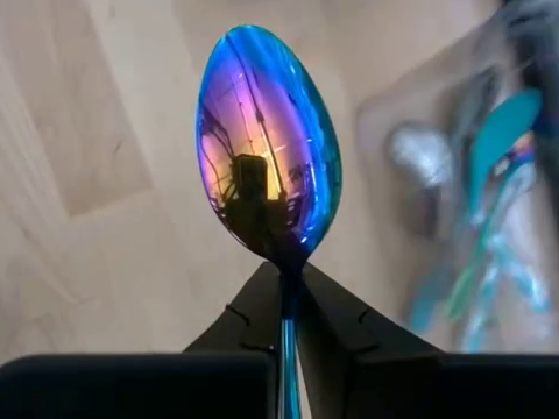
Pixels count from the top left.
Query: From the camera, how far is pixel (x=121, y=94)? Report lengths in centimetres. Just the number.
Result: 20.5
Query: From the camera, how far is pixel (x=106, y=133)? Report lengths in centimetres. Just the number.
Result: 20.2
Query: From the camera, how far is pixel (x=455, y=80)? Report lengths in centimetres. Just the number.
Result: 29.8
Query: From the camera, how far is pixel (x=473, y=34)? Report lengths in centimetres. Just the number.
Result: 30.4
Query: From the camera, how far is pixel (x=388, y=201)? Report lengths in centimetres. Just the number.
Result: 27.6
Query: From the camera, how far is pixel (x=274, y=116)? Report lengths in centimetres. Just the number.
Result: 8.6
